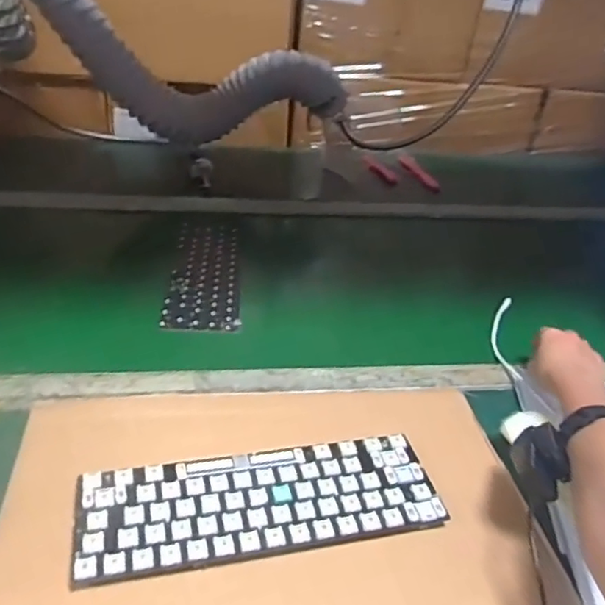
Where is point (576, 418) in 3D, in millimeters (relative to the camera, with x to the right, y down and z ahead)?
(217, 92, 470)

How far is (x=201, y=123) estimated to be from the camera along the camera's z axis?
1.022m

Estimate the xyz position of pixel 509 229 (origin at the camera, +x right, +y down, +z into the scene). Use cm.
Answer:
(36.0, -12.6, 103.0)

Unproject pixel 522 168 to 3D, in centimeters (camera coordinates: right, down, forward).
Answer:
(47.8, -29.1, 128.9)

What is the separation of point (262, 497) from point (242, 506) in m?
0.018

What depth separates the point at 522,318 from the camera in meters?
1.073

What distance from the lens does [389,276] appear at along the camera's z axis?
117.5cm

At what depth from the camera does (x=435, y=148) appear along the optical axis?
1.558 meters

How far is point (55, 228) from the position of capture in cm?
114.1

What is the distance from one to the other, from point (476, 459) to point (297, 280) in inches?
29.49

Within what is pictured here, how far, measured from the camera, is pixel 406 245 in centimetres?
113.3

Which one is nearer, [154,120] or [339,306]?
[154,120]

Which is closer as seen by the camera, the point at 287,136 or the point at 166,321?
the point at 166,321

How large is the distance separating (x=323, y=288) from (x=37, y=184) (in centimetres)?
63.6

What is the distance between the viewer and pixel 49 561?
1.391ft

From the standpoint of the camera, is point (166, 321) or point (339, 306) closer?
point (166, 321)

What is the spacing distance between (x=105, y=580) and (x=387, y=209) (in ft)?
2.792

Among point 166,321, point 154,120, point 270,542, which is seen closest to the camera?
point 270,542

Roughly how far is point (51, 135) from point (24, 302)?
0.575 m

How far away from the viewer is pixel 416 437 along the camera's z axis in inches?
21.40

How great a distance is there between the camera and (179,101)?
99.0 cm

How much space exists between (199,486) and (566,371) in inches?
14.04

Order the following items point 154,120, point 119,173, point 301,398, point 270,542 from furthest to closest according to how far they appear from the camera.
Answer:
point 119,173 → point 154,120 → point 301,398 → point 270,542
